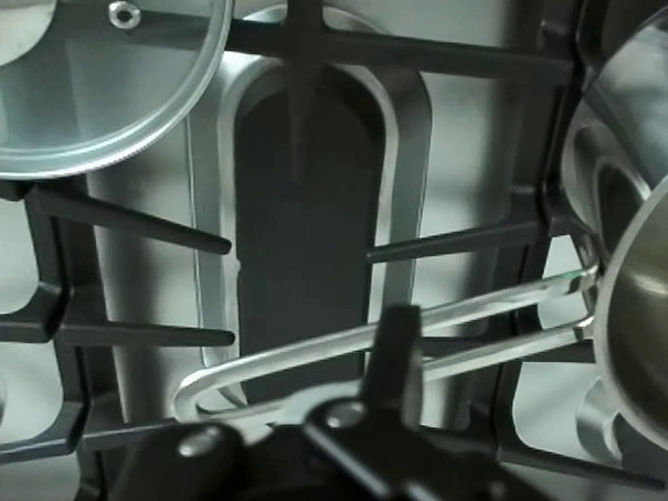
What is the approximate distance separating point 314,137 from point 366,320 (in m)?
0.113

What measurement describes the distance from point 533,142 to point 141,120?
0.533 ft

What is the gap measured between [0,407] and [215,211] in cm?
20.1

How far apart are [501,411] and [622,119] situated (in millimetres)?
216

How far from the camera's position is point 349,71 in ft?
1.237

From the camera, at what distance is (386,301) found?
457mm

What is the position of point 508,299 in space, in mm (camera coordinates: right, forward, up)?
(57, 262, -16)

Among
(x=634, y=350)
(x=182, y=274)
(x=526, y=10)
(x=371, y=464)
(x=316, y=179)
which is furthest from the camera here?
(x=182, y=274)

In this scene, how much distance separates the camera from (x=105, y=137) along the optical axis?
329 mm

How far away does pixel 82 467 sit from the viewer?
19.04 inches

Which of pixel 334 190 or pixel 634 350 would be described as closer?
pixel 634 350

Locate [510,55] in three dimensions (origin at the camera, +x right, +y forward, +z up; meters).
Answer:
(0.068, 0.308, 0.076)

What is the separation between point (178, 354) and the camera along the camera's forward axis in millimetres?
481

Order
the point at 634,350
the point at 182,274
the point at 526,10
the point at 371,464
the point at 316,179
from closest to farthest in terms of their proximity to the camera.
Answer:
the point at 371,464 → the point at 634,350 → the point at 526,10 → the point at 316,179 → the point at 182,274

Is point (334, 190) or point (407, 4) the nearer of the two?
point (407, 4)

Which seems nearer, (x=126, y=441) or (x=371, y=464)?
(x=371, y=464)

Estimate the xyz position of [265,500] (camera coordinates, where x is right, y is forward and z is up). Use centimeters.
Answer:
(-0.9, 11.3, -3.4)

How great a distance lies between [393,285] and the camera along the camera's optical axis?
0.452 metres

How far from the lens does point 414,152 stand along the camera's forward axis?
0.408 m

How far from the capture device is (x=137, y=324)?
0.397 metres

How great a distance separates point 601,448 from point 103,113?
367mm

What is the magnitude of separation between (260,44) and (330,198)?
0.104m

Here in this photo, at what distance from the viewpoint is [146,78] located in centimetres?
31.7
